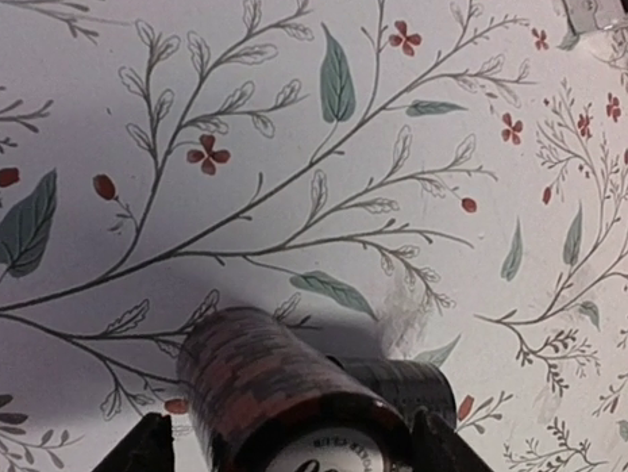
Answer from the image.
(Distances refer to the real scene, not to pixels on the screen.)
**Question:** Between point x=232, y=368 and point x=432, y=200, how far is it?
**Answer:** Approx. 9.9 cm

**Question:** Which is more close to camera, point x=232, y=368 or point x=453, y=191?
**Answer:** Point x=232, y=368

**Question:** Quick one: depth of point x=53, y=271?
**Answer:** Approx. 12.0 cm

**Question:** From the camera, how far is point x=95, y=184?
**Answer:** Approx. 12.4 cm

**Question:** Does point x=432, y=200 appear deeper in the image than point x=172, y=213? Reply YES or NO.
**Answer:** YES

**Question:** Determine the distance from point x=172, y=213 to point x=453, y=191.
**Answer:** Approx. 10.3 cm

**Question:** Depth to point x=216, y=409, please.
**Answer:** Approx. 9.5 cm

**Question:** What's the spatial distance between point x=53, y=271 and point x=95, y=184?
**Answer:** Approx. 2.9 cm

